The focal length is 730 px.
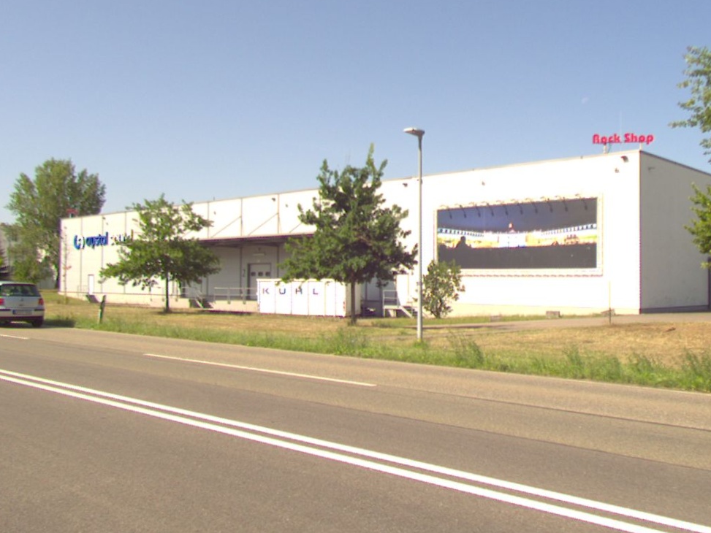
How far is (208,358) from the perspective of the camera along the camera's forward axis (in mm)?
14802

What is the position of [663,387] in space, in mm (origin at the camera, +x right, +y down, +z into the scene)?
(4526, 1722, 10443)

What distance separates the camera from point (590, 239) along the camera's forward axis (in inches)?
1558

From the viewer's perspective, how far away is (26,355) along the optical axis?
1459cm

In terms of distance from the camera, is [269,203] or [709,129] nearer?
[709,129]

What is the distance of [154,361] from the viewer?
13531mm

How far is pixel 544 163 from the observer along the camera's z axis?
41.7 meters

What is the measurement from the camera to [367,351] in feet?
50.3

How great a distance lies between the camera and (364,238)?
89.6 ft

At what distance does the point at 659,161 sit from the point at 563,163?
5.31 metres

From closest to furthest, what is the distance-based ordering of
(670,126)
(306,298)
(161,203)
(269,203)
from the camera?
(670,126)
(161,203)
(306,298)
(269,203)

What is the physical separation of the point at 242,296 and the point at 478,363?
46960 mm

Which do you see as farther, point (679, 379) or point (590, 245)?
point (590, 245)

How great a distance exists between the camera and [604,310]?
38.9m

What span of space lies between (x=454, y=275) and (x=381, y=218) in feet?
49.2

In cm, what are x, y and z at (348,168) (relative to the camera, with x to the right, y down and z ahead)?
(-25, -363, 2776)

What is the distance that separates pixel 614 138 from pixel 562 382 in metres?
31.5

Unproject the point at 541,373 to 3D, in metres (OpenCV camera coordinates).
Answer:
(3.13, 1.75, 12.04)

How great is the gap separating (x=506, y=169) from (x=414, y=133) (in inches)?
1054

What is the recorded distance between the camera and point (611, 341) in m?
21.9

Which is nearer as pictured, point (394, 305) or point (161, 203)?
point (161, 203)

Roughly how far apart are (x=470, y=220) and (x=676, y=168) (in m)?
12.5

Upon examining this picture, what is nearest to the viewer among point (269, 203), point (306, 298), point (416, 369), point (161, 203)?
point (416, 369)
